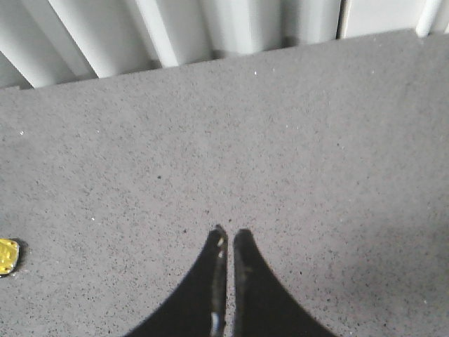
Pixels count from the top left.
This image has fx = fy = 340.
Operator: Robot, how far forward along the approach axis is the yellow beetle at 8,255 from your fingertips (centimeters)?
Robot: 27.8
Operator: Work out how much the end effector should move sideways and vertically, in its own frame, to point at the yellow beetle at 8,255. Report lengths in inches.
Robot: left: 10.9, down: 7.8
